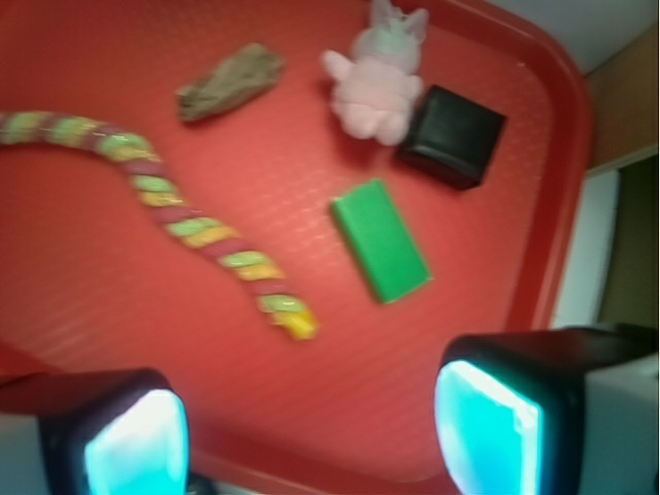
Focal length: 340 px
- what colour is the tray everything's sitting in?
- the tray is red.
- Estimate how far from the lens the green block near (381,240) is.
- about 17.1 centimeters
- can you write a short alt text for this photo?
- a red tray holding a twisted rope-like item, a pink plush toy, a brown chunk and two blocks, seen between two glowing gripper fingers.
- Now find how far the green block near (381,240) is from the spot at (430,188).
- about 5.2 centimeters
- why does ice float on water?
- ice floats because water expands when it freezes, which makes ice less dense than liquid water.
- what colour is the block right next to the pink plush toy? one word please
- black
